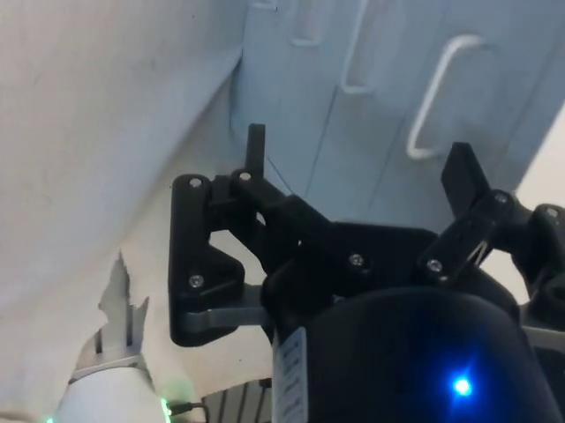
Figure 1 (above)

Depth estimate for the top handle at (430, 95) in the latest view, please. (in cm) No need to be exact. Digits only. 28
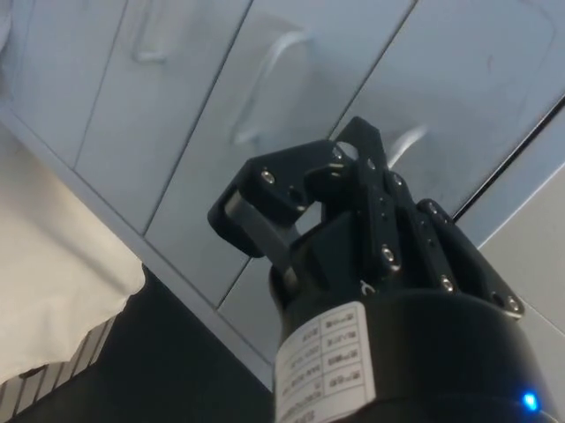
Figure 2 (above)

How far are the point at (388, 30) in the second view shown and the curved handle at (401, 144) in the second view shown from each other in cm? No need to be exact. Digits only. 5
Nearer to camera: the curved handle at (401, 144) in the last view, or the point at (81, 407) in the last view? curved handle at (401, 144) in the last view
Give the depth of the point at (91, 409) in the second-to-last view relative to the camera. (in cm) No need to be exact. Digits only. 69
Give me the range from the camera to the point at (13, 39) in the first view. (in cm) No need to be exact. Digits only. 44
